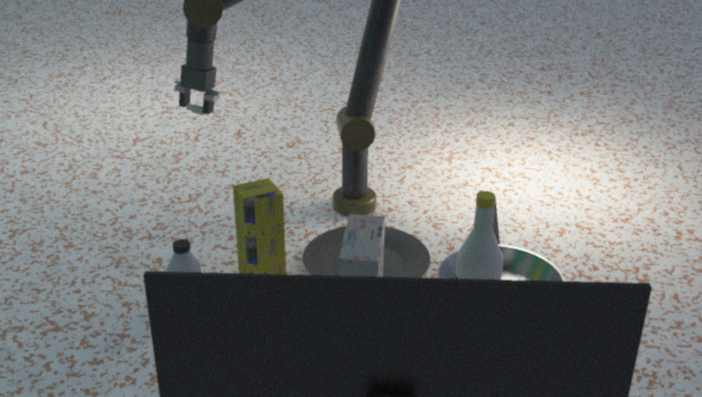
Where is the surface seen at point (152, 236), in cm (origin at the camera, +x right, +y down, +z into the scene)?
(-42.7, 8.1, 177.9)

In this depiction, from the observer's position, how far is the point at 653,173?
206.0 cm

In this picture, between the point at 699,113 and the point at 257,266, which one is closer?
the point at 257,266

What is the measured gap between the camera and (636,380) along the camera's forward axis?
1376mm

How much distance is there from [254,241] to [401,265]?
31.9cm

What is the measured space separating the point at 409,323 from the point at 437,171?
1203 mm

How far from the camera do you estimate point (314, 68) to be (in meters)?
2.735

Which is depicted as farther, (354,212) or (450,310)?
(354,212)

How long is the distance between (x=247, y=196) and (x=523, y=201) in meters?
0.723

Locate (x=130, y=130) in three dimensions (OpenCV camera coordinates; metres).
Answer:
(-0.609, -0.188, 2.278)

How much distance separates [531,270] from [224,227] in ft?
2.183

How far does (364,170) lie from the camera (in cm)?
183.1

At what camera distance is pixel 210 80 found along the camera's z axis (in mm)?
1692

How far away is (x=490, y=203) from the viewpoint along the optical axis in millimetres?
1305

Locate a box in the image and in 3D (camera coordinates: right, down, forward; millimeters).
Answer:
(260, 227), at (-168, 55, 1534)

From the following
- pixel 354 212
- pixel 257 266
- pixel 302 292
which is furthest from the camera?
pixel 354 212

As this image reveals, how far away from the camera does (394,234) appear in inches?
69.22

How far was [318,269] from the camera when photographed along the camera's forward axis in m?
1.645
